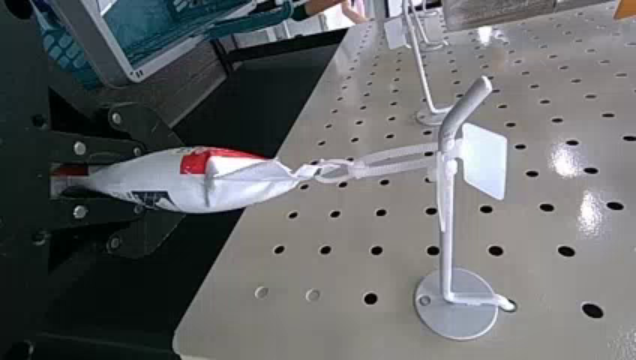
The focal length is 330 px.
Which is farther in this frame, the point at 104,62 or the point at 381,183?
the point at 104,62

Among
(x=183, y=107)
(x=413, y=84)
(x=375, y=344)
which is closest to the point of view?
(x=375, y=344)

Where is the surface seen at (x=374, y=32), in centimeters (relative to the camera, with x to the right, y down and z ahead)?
(8.3, -23.7, 52.6)

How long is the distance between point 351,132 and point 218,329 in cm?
18.5

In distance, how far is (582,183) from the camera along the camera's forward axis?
0.177 metres

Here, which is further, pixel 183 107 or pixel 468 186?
pixel 183 107

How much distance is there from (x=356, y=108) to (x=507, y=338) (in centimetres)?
23.7

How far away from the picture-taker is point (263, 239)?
206mm

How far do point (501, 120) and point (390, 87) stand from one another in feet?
0.411

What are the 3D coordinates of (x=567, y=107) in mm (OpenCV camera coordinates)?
(178, -52, 235)

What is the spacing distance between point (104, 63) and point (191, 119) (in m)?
0.252

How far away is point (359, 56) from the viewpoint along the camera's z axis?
44.6cm

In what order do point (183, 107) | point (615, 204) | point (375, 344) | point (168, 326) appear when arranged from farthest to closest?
point (183, 107) > point (168, 326) > point (615, 204) > point (375, 344)

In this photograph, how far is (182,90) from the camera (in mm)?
564

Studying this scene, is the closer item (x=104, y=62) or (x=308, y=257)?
(x=308, y=257)

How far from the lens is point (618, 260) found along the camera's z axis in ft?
0.458

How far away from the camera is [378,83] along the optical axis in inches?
13.97

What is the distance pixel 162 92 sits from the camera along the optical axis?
0.523 metres

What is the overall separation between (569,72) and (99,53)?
39.6cm

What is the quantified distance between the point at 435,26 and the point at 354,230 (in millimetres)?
404

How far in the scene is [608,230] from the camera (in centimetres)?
15.1

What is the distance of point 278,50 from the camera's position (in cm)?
69.2

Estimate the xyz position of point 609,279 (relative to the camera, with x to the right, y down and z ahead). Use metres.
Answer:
(0.119, 0.042, 0.134)
